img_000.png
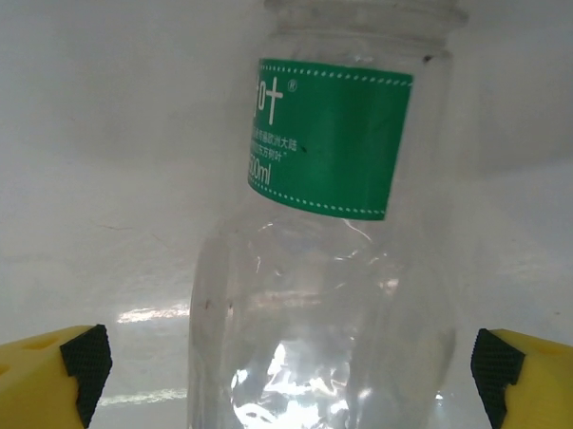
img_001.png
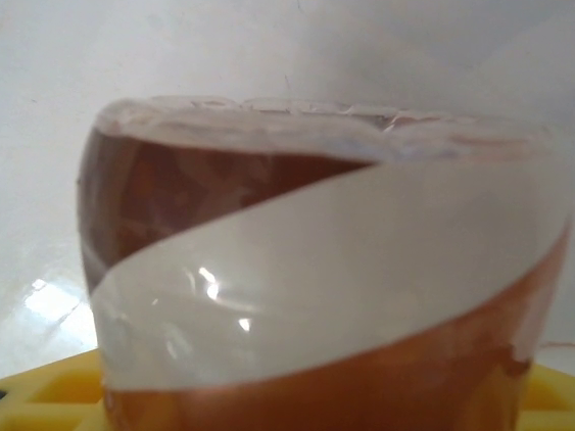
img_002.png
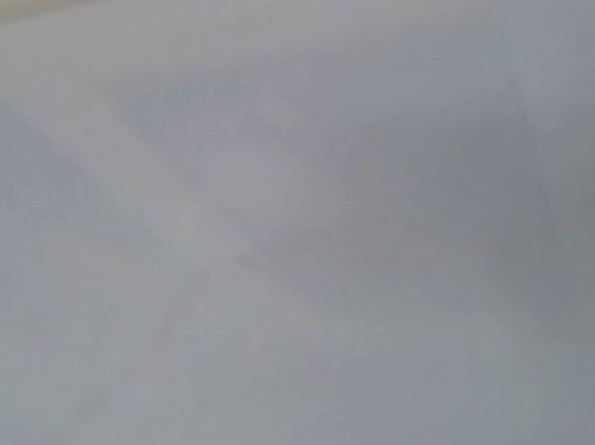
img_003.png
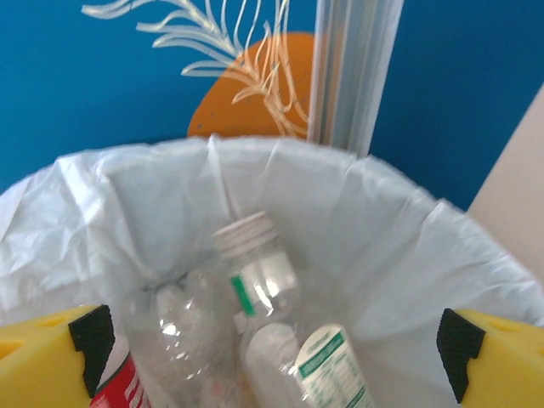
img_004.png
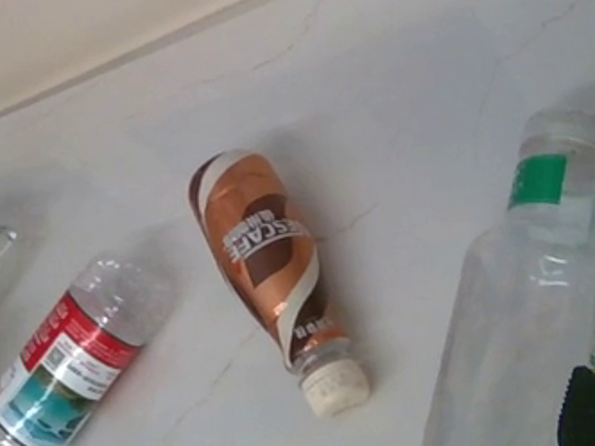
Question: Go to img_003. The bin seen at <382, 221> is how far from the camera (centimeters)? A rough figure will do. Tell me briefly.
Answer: About 18 cm from the camera.

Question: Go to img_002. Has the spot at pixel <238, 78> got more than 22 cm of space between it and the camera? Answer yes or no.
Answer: Yes.

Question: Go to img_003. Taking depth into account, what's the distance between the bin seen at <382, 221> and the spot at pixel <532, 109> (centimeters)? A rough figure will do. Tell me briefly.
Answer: roughly 9 cm

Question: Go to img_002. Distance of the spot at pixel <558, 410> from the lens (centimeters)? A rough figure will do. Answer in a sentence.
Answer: The depth is 25 cm.

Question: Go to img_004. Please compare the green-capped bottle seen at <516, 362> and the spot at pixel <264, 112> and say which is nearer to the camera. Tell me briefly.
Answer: The green-capped bottle seen at <516, 362>.

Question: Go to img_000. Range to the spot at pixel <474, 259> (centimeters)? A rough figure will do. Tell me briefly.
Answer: 13 cm, roughly.

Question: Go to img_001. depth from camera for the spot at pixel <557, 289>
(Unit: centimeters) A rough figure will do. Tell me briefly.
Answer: Looks like 10 cm.

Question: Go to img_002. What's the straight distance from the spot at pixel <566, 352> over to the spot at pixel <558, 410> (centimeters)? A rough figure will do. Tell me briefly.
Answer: About 2 cm apart.

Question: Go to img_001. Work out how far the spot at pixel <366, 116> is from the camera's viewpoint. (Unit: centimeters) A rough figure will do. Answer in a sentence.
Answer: The depth is 10 cm.

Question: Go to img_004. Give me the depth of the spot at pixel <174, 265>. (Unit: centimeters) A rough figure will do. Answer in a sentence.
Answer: The camera is 50 cm from the spot at pixel <174, 265>.

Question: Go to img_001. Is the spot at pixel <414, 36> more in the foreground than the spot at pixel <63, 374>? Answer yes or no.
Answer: No.

